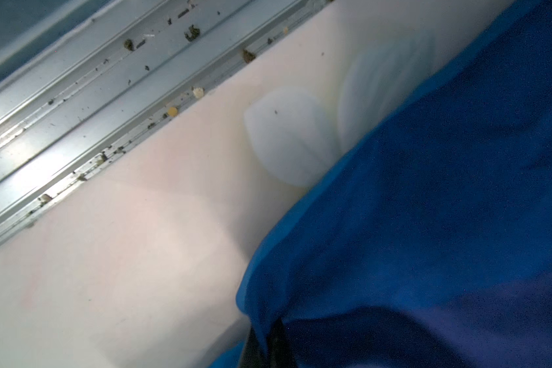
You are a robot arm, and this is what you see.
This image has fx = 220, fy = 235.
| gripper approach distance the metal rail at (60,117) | 2.5 centimeters |
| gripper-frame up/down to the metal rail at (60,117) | Up: 7.5 centimeters |
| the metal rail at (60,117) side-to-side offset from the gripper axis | Left: 7.6 centimeters |
